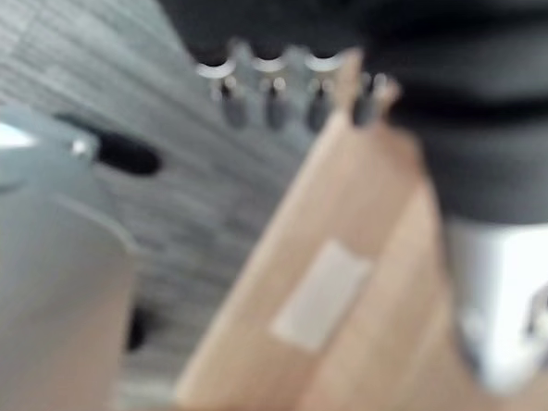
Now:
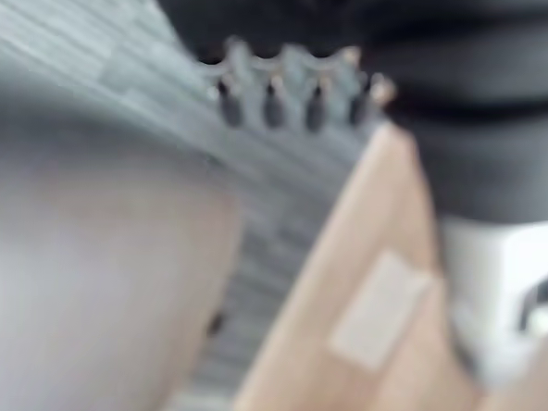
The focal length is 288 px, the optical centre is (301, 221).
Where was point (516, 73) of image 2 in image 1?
moved
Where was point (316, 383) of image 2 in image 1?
[258, 365]
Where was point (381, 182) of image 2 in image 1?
[328, 178]
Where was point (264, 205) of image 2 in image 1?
[208, 196]
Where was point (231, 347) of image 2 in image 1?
[174, 335]
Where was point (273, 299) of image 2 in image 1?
[218, 289]
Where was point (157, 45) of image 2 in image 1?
[83, 17]
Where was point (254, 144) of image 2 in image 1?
[197, 134]
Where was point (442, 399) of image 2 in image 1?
[370, 375]
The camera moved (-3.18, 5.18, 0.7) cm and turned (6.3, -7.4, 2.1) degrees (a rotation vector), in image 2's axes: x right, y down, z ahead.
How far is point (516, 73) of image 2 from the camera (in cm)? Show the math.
In image 1: it moved, so can't triangulate
Estimated depth ≈ 7.3 cm
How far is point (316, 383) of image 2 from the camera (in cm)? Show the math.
In image 1: (258, 365)
Lens distortion: small
Without the rotation = (258, 365) rotated by (-6.3, 7.4, -2.1) degrees = (300, 406)
Parallax in y = 406 - 383 = 23 px
Pixels from centre = 406 - 221 = 185 px
Depth = (focal length × move down - pixels from centre × move ahead) / parallax = (288 × 5.18 - 185 × 0.7) / 23 = (1491.84 - 129.5) / 23 = 1362.34 / 23 = 59.2 cm
